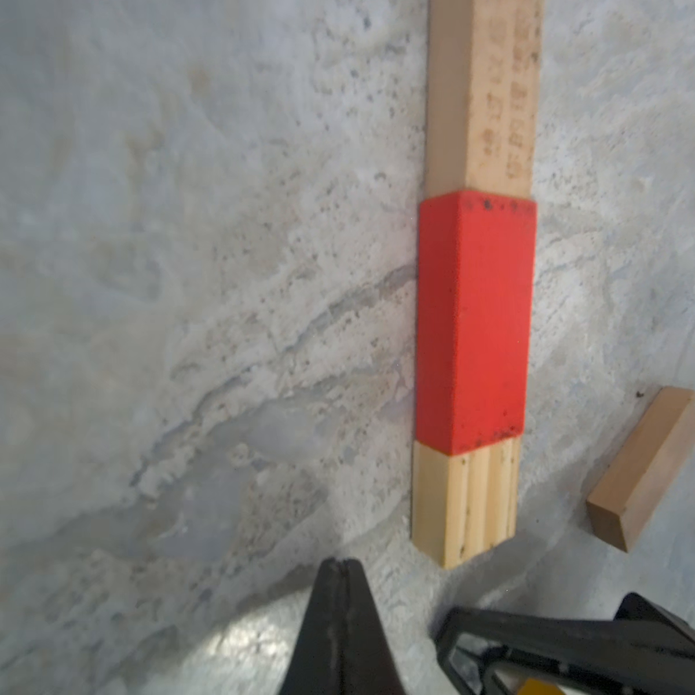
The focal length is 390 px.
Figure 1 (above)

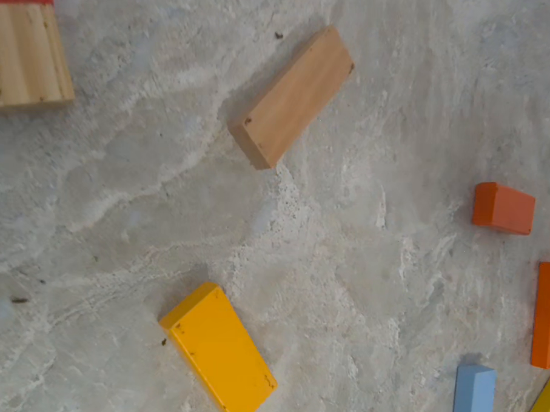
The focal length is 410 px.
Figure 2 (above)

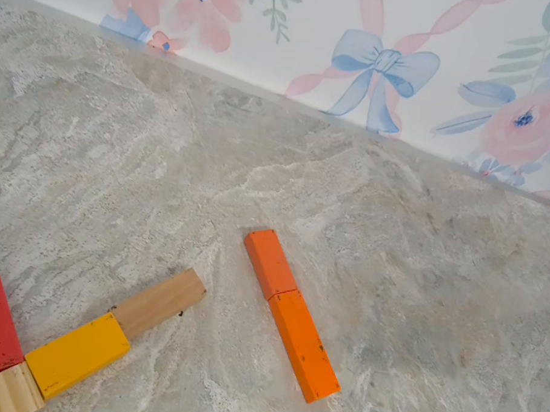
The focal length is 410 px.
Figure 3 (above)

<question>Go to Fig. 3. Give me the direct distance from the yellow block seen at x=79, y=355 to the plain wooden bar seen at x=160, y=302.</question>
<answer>About 6.9 centimetres.</answer>
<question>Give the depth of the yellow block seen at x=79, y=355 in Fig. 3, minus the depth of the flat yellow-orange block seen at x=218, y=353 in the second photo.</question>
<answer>8.7 centimetres.</answer>
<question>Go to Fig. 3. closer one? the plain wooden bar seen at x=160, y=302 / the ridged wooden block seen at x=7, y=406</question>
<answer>The ridged wooden block.</answer>
